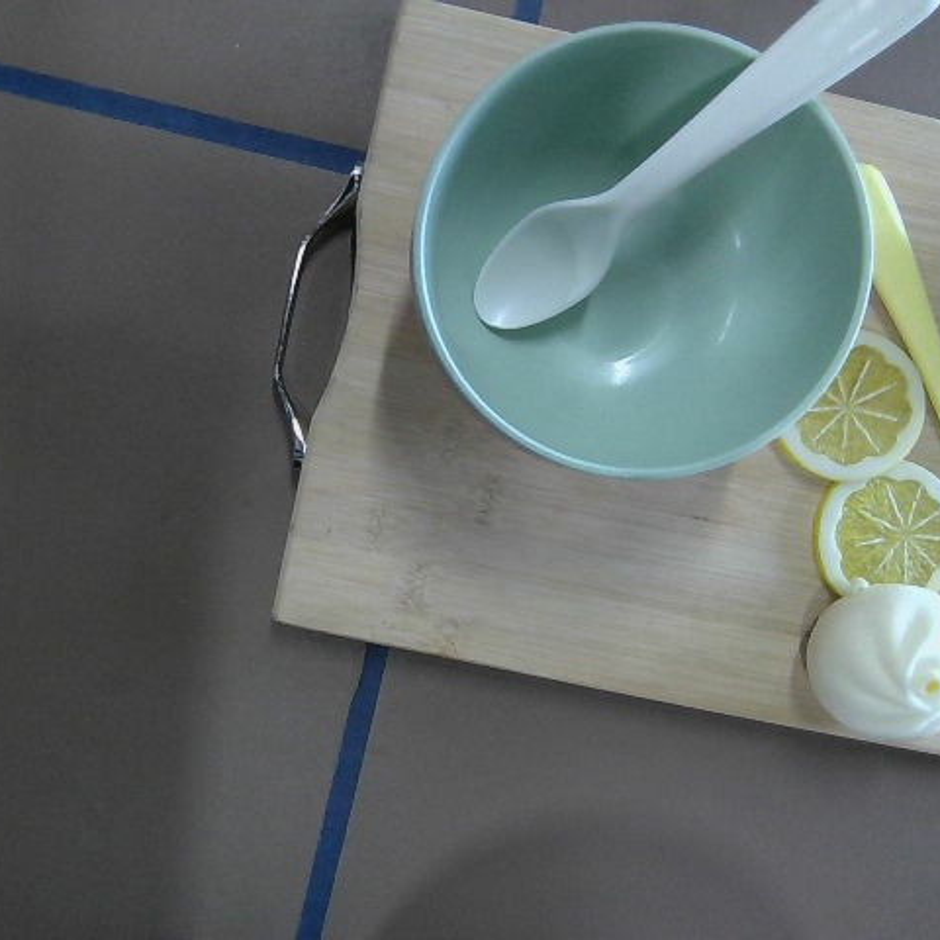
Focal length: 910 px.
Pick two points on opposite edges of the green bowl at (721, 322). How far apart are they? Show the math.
Real span: about 13.6 cm
Edge pixels: (466, 112), (819, 394)
Apparent span = sqrt((819 - 466)^2 + (394 - 112)^2) = 452 px
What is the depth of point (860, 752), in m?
0.366
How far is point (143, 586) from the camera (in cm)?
35.1
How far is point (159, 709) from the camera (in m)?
0.354
